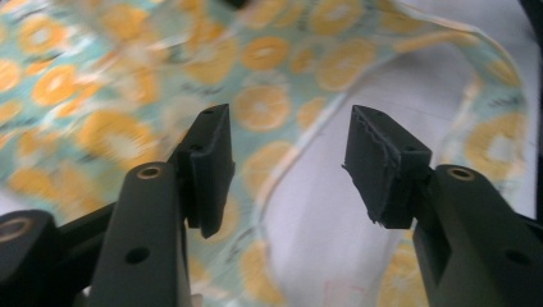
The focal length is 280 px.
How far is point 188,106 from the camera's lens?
251 mm

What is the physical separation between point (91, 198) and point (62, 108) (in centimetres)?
10.2

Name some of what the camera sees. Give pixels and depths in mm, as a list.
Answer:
- fabric (269, 54): 263 mm

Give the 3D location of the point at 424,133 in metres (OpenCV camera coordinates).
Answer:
(0.123, -0.016, 0.223)

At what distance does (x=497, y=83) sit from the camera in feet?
0.779

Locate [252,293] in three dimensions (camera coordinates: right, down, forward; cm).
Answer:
(-1.2, 9.1, 18.1)

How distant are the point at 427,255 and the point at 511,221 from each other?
0.022m

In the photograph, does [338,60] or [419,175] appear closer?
[419,175]

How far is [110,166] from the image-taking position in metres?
0.230

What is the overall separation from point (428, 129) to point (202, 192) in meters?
0.205

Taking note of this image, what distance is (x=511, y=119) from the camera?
221 millimetres

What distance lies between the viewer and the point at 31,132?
0.792ft

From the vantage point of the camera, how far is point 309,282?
0.181 m

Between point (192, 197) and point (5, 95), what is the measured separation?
0.294m

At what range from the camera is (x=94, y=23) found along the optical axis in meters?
0.293

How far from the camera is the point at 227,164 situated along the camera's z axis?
10.6 cm

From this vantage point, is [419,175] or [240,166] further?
[240,166]
